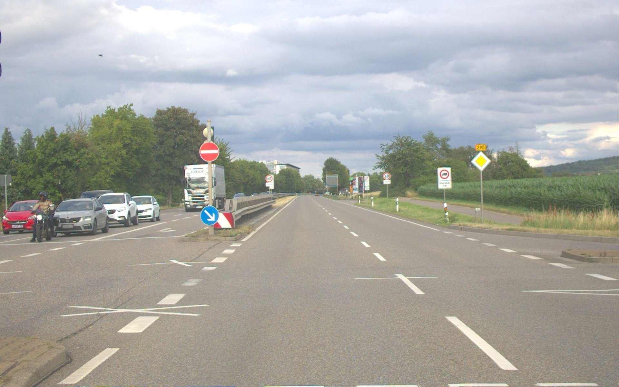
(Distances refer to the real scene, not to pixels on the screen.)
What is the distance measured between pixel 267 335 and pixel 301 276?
808 cm

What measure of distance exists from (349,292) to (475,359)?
22.4ft

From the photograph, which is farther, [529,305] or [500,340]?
[529,305]

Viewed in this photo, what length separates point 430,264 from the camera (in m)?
22.8

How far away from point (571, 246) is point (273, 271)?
12544 mm

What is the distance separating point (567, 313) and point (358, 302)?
2.88 m

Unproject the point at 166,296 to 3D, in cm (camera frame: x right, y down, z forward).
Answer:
(-202, 152, 1585)

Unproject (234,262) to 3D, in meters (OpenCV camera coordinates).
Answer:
(-1.54, 1.53, 23.46)

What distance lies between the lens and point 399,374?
9.19m

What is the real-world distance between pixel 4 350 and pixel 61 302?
589 cm

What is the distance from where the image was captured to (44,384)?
8.50 m

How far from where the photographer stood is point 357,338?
11.4 m

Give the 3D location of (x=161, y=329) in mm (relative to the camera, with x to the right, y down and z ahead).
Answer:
(-1609, 1530, 12168)

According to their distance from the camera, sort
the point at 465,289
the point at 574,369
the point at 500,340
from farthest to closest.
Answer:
the point at 465,289 > the point at 500,340 > the point at 574,369

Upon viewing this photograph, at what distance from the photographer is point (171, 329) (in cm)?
1240

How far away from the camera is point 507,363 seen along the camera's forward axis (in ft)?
31.9

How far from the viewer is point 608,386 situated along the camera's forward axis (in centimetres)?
871

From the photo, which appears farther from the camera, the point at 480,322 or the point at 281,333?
the point at 480,322

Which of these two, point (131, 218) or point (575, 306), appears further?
point (131, 218)

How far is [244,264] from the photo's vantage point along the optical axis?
22.7 metres

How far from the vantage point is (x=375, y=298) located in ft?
51.7

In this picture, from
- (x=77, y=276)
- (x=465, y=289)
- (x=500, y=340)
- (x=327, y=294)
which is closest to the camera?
(x=500, y=340)

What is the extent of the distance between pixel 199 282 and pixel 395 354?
863 centimetres
